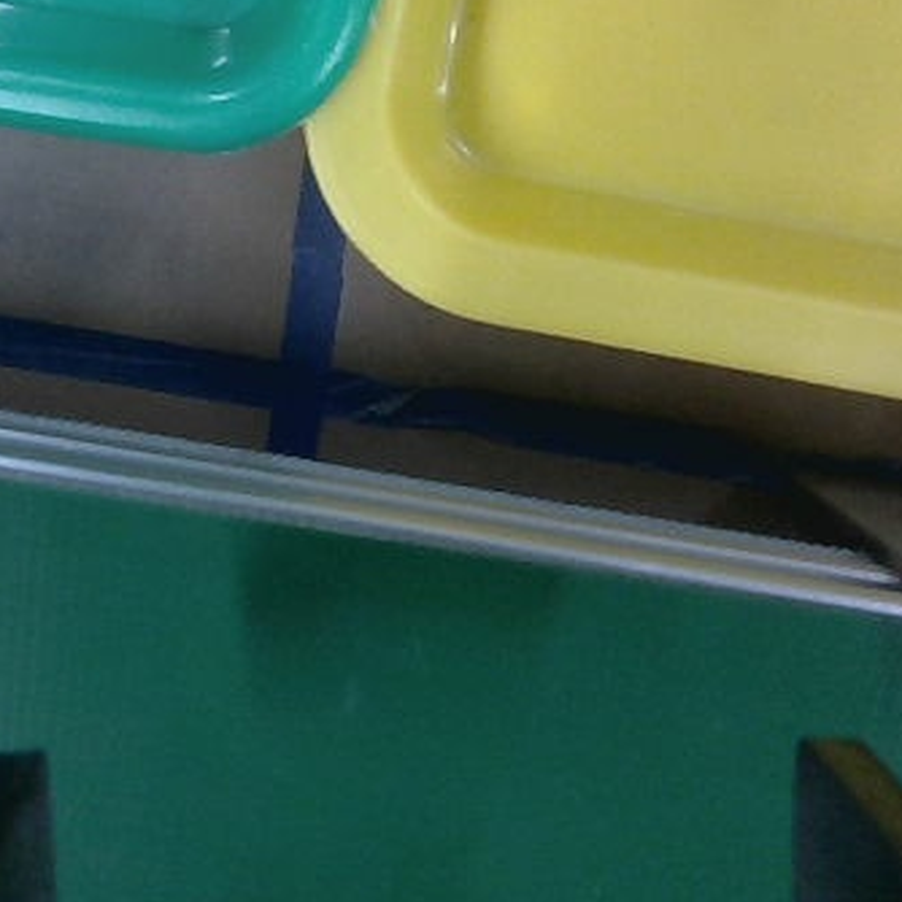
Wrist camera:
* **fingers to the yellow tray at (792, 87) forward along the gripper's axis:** 3.0 inches
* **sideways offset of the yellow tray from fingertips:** right by 2.8 inches
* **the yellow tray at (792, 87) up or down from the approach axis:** up
